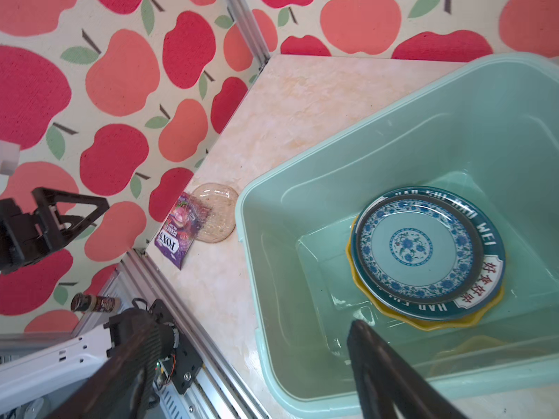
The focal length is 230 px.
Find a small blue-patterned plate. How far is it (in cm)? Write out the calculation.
Location: (418, 240)
Edge pixels: (417, 303), (421, 195)
Apparent size = √((421 - 417)² + (303 - 195)²) = 108 px
Physical size ≈ 14.9 cm
Depth = focal length × physical size / apparent size = 230 × 14.9 / 108 = 31.7 cm
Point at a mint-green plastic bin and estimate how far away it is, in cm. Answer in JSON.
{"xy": [483, 136], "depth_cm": 30.8}
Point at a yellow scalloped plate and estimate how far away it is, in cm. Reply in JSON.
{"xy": [471, 319], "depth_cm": 29.4}
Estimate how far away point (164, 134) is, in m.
0.675
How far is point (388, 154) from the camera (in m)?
0.334
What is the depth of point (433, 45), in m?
0.480
